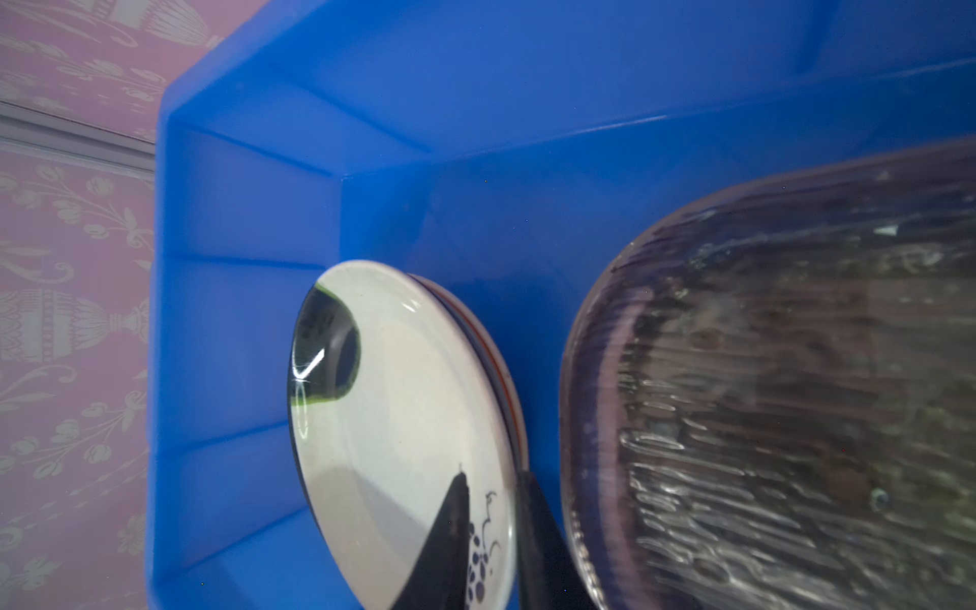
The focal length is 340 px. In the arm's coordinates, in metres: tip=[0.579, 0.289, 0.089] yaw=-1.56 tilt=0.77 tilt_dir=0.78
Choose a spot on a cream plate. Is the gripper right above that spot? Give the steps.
Cream plate: pixel (394, 414)
Where the gripper would land: (507, 481)
Gap right in the image ≈ -0.075 m
Gap up in the image ≈ 0.004 m
Image right, in the arm's axes = (cos(yaw), sin(yaw)) = (cos(-1.56), sin(-1.56)) = (0.011, -1.000)
Image up, in the arm's axes = (-sin(yaw), cos(yaw)) = (1.000, 0.011)
Move = gap right · image right + gap up · image up = -0.075 · (0.011, -1.000) + 0.004 · (1.000, 0.011) = (0.003, 0.075) m
Target = tip + move = (0.579, 0.289) + (0.003, 0.075) = (0.582, 0.364) m
Distance to move = √(0.003² + 0.075²) = 0.075 m
Lined up (within 0.02 m)? 0.075 ≥ 0.02, so no
